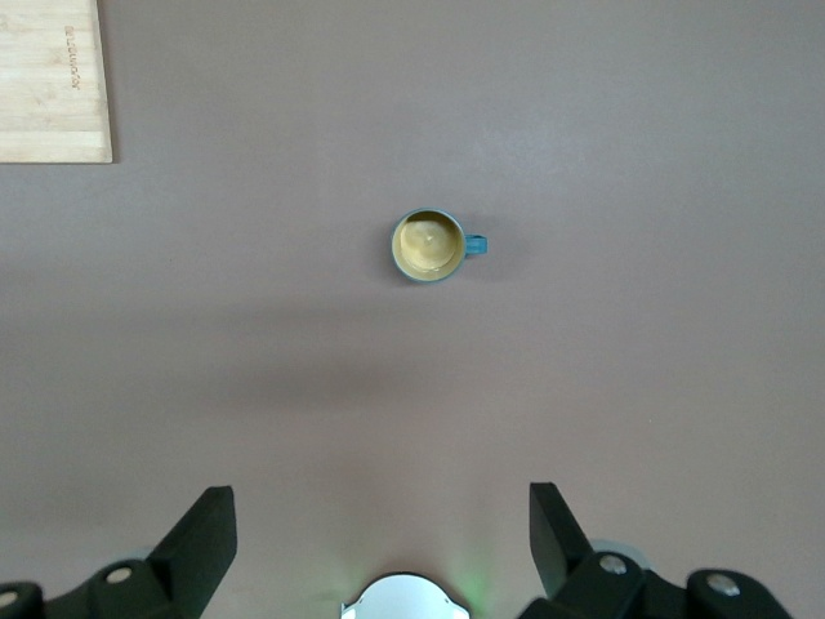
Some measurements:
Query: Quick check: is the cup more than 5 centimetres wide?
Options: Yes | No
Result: Yes
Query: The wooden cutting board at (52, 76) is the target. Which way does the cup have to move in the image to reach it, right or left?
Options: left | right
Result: left
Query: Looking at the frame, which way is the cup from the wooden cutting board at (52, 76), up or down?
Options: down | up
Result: down
